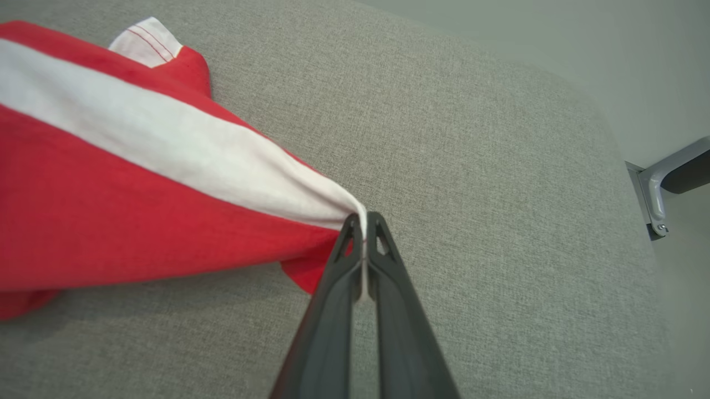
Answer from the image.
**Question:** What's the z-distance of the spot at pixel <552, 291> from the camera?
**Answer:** About 0.178 meters from the camera.

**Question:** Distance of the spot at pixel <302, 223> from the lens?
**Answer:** 0.138 meters, roughly.

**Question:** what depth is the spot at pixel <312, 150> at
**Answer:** That's 0.181 meters.

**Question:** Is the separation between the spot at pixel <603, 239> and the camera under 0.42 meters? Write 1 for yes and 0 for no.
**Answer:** 1

